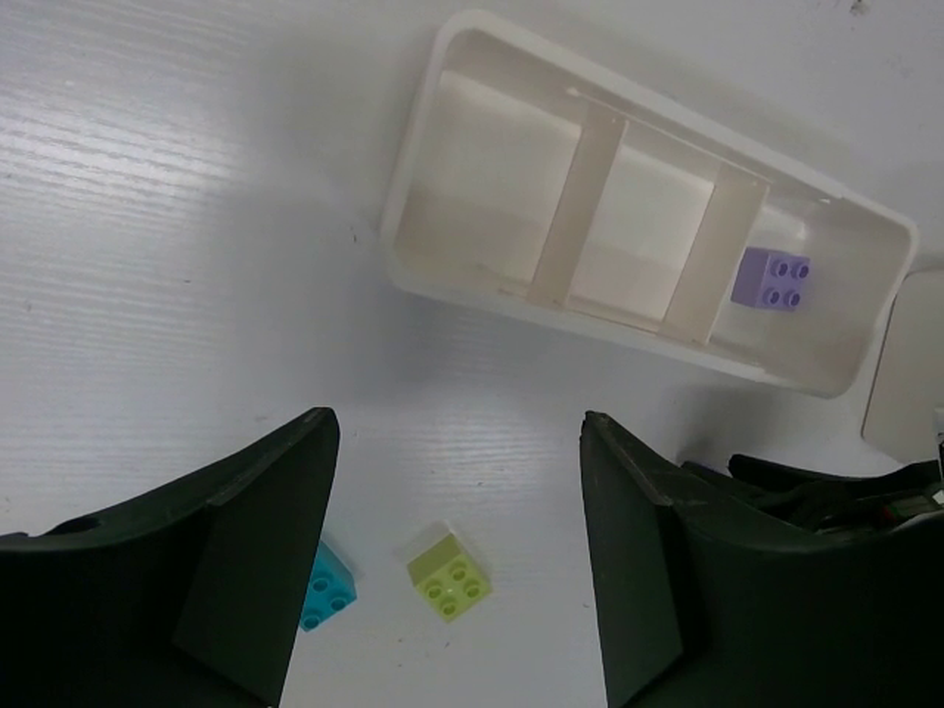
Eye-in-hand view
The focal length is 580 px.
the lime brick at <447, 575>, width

32 millimeters.

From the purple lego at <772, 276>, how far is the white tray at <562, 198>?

134 millimeters.

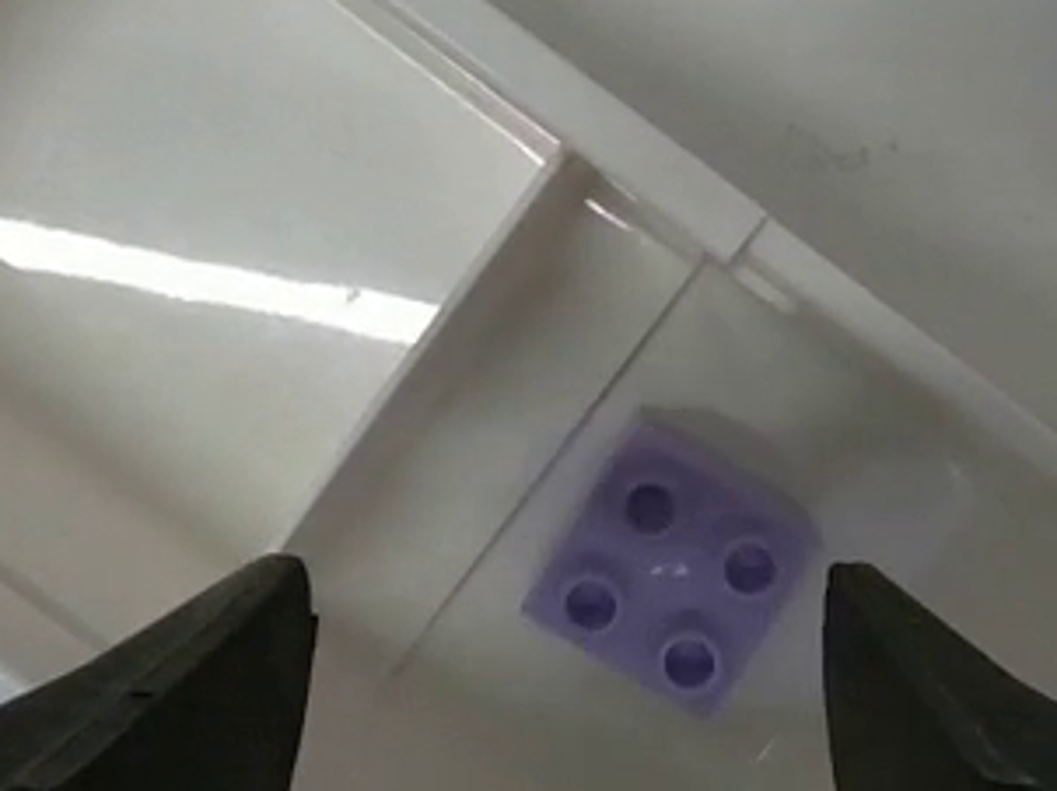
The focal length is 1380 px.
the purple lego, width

33 millimeters.

